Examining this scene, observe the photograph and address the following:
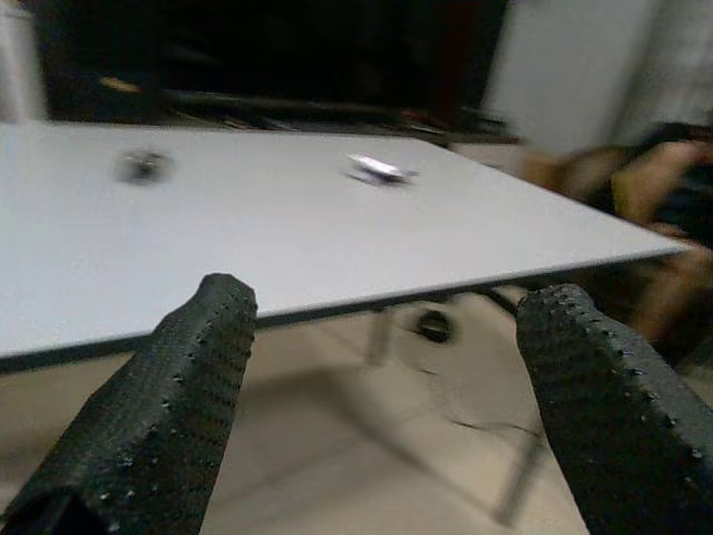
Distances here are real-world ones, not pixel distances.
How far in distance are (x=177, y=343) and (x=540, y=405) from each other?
0.236 feet

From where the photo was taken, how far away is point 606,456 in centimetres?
7.0

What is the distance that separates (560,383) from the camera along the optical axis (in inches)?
3.33

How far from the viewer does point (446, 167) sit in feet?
2.78

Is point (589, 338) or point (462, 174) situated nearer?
point (589, 338)

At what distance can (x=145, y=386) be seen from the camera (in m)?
0.06

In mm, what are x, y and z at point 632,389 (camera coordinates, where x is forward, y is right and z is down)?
(66, 41, 18)

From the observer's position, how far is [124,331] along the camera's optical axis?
0.974 feet

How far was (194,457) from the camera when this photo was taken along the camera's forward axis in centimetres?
6.6

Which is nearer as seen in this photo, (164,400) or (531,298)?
(164,400)

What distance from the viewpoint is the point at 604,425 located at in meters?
0.07

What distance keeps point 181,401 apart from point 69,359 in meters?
0.26

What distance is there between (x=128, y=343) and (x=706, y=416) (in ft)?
0.98

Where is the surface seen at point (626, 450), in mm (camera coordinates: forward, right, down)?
(66, 40, 27)

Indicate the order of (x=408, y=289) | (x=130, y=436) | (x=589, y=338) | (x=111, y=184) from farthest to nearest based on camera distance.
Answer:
(x=111, y=184)
(x=408, y=289)
(x=589, y=338)
(x=130, y=436)

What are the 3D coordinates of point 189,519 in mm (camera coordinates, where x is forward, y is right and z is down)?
(67, -24, 38)

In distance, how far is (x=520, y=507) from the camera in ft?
3.12

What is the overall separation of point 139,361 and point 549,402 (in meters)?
0.07

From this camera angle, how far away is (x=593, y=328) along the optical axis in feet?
0.26

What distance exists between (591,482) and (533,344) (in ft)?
0.10

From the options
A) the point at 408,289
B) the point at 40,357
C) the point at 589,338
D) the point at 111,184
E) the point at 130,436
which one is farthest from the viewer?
the point at 111,184

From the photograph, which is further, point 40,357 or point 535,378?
point 40,357
